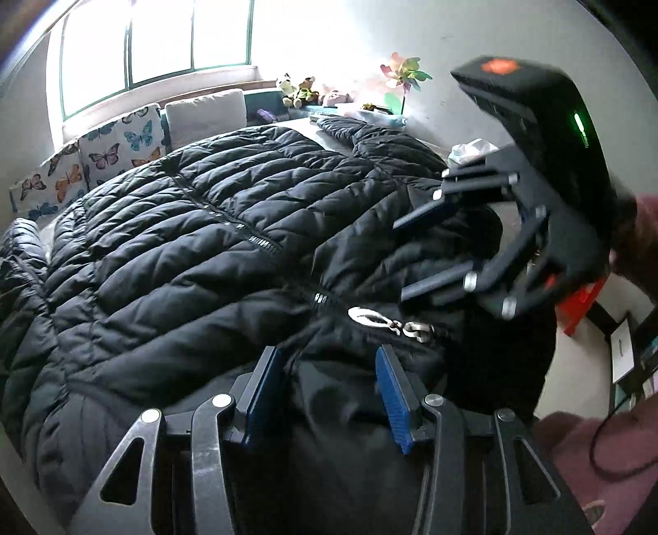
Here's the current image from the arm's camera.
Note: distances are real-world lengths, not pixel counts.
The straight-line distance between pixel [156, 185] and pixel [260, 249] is 21 centimetres.
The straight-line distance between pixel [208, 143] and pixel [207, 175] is 12 centimetres.
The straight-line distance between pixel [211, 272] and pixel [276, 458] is 11 centimetres.
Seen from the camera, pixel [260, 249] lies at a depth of 17 centimetres.
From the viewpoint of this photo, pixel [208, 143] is 33 centimetres away.
